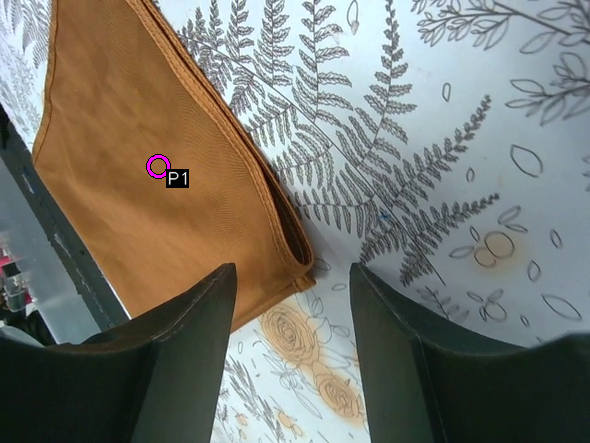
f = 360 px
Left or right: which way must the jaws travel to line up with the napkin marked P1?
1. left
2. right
1.
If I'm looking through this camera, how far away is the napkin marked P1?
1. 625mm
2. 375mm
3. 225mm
3.
